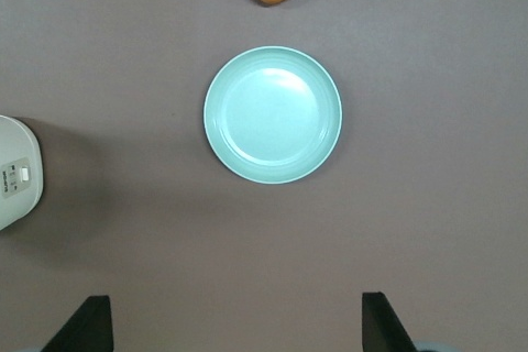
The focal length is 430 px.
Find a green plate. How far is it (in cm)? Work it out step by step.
Position in the image: (274, 101)
Endpoints: (204, 114), (341, 114)
Apparent size = 341 − 204 = 137 px
Physical size ≈ 19.7 cm
Depth = focal length × physical size / apparent size = 430 × 19.7 / 137 = 61.8 cm
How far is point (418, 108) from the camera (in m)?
0.631
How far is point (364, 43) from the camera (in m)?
0.617
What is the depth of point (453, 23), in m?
0.614
